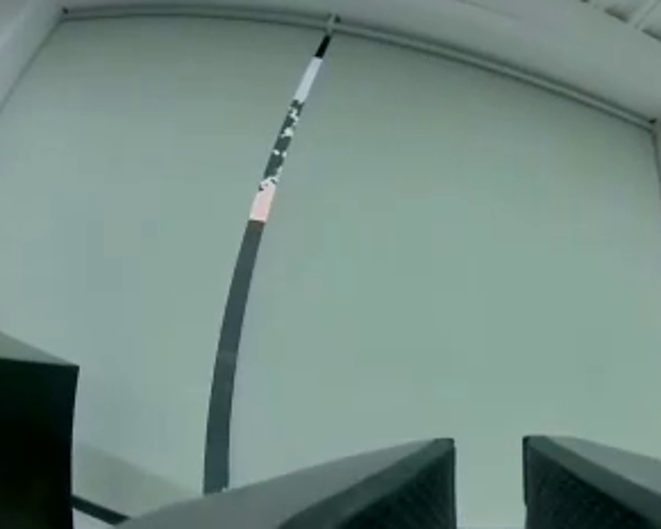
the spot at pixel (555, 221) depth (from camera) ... 1.11 m.
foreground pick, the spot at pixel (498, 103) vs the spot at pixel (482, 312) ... The spot at pixel (482, 312).
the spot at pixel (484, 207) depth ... 1.16 m.
